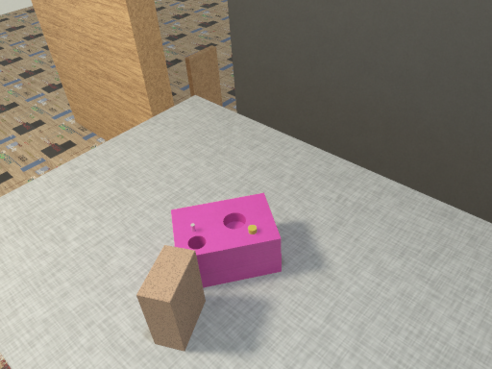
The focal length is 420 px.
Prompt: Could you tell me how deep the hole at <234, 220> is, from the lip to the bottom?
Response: 1.9 centimeters.

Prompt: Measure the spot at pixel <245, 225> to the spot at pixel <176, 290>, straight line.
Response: 17.0 centimeters.

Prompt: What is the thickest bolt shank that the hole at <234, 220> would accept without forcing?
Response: 3.6 centimeters.

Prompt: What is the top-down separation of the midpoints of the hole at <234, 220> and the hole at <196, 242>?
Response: 7.0 centimeters.

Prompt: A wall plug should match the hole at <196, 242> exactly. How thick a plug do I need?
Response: 2.7 centimeters.

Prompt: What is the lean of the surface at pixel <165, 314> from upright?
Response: 0 degrees.

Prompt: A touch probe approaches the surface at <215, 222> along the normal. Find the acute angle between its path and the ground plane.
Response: 90 degrees.

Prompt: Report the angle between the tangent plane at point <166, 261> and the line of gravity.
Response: 90 degrees.

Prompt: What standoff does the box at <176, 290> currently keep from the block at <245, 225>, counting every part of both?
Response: 0.8 centimeters.

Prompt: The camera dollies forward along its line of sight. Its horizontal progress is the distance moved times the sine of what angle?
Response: 50 degrees.

